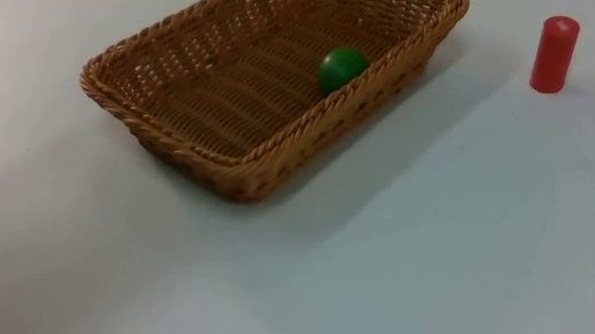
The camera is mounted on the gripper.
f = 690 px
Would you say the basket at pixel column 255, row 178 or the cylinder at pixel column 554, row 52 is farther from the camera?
cylinder
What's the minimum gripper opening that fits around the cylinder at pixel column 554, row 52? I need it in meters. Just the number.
0.030
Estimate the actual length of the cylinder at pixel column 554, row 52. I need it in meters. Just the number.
0.067
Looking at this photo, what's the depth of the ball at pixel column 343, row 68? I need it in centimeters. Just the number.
55.8
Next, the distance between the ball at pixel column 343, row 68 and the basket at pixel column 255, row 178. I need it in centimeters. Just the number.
13.8
